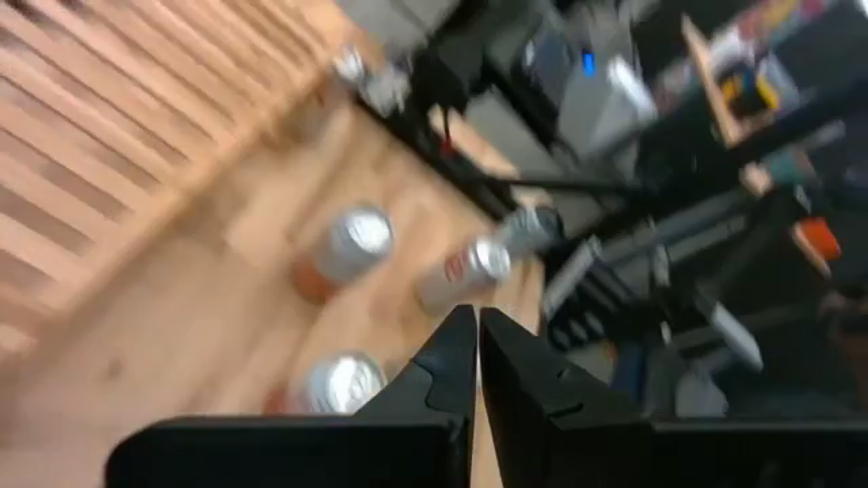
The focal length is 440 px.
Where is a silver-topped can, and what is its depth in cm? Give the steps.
Pixel: (529, 231)
Edge pixels: (518, 210), (538, 250)
Size in pixels = √((538 - 518)² + (250 - 210)²) = 45 px
Actual size ≈ 5.9 cm
Depth = focal length · actual size / size in pixels = 440 · 5.9 / 45 = 57.7 cm
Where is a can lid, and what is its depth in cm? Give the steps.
Pixel: (492, 255)
Edge pixels: (477, 241), (509, 272)
Size in pixels = √((509 - 477)² + (272 - 241)²) = 45 px
Actual size ≈ 5.4 cm
Depth = focal length · actual size / size in pixels = 440 · 5.4 / 45 = 52.8 cm
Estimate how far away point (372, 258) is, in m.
0.42
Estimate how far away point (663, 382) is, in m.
1.52
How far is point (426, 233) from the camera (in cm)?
64.8
